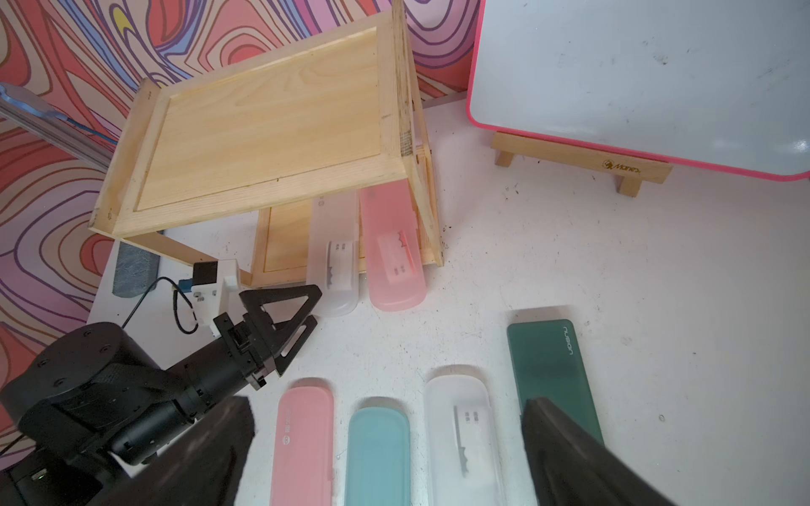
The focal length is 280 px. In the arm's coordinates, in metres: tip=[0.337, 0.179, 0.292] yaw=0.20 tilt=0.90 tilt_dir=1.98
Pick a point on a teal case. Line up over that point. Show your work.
Teal case: pixel (378, 464)
Spot straight below the gripper: (450, 392)
Offset right in the picture ≈ -0.089 m
Offset up in the picture ≈ -0.074 m
Picture right, in the arm's axes = (cos(yaw), sin(yaw)) = (cos(0.20), sin(0.20)) = (0.980, 0.199)
Picture up, in the arm's axes = (-sin(yaw), cos(yaw)) = (-0.199, 0.980)
Move = offset right · picture right + offset up · picture up = -0.089 · (0.980, 0.199) + (-0.074) · (-0.199, 0.980) = (-0.072, -0.090) m
New position = tip + move = (0.337, 0.179) + (-0.072, -0.090) = (0.265, 0.089) m
Length of the move = √((-0.072)² + (-0.090)²) = 0.115 m
Already lined up (within 0.02 m)? 0.115 ≥ 0.02, so no
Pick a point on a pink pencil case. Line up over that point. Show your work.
Pink pencil case: pixel (305, 424)
Spot straight below the gripper: (450, 392)
Offset right in the picture ≈ -0.184 m
Offset up in the picture ≈ -0.036 m
Picture right, in the arm's axes = (cos(yaw), sin(yaw)) = (cos(0.20), sin(0.20)) = (0.980, 0.199)
Picture up, in the arm's axes = (-sin(yaw), cos(yaw)) = (-0.199, 0.980)
Move = offset right · picture right + offset up · picture up = -0.184 · (0.980, 0.199) + (-0.036) · (-0.199, 0.980) = (-0.173, -0.072) m
New position = tip + move = (0.337, 0.179) + (-0.173, -0.072) = (0.164, 0.107) m
Length of the move = √((-0.173)² + (-0.072)²) = 0.187 m
Already lined up (within 0.02 m)? 0.187 ≥ 0.02, so no
